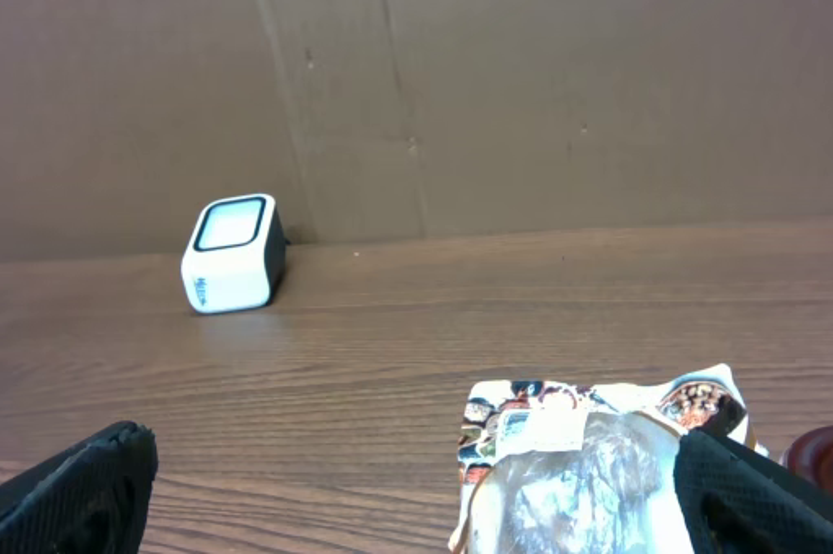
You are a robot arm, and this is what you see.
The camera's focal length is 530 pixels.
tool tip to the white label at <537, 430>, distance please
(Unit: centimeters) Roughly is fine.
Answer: 20
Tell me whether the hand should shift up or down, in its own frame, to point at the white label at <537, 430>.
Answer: down
